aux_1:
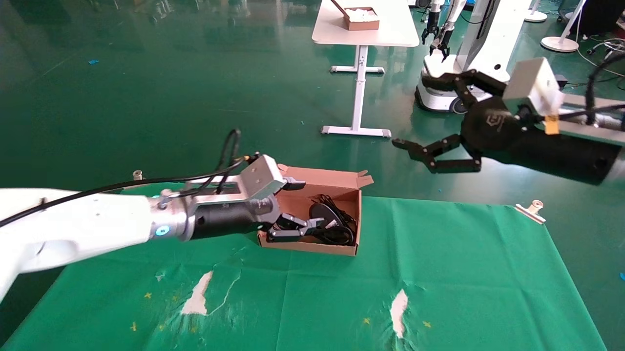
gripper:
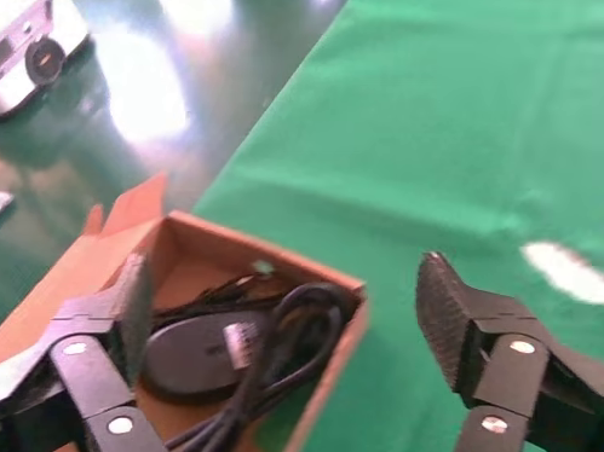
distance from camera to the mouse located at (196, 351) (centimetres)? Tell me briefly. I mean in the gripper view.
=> The depth is 38.3 cm.
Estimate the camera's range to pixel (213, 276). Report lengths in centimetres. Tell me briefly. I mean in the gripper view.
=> I'd estimate 43.1 cm.
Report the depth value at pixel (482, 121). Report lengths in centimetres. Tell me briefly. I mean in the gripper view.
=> Pixel (482, 121) sits about 49.6 cm away.
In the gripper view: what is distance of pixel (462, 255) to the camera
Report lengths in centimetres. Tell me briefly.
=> Approximately 41.3 cm.
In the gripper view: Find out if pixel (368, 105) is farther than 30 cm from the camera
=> yes
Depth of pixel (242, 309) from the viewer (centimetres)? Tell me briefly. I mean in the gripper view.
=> About 40.0 cm from the camera.
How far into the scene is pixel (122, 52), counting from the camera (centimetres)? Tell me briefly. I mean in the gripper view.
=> It's 201.7 cm away.
